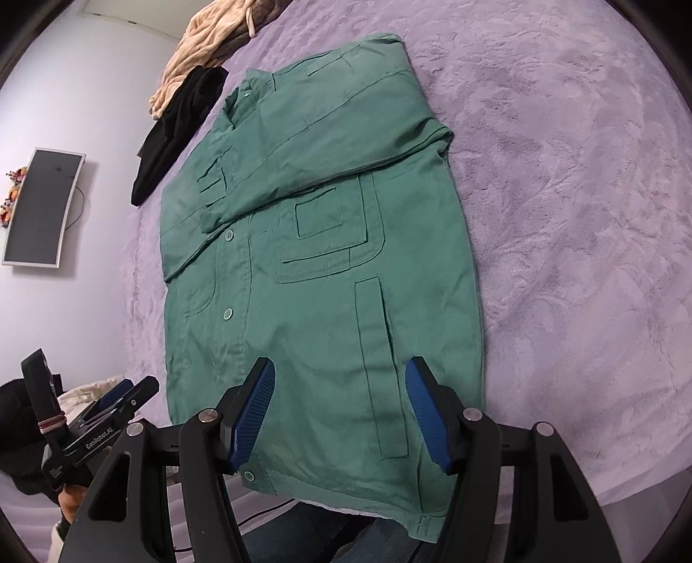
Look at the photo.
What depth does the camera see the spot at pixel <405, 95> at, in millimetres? 189 mm.
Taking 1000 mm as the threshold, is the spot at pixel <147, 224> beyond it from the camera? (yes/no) No.
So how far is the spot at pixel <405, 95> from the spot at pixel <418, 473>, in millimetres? 308 mm.
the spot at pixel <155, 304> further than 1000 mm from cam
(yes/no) No.
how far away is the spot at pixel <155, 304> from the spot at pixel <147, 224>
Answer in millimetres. 255 mm.
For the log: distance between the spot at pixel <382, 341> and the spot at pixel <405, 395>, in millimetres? 42 mm.
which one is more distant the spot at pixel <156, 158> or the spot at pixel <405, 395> The spot at pixel <156, 158>.
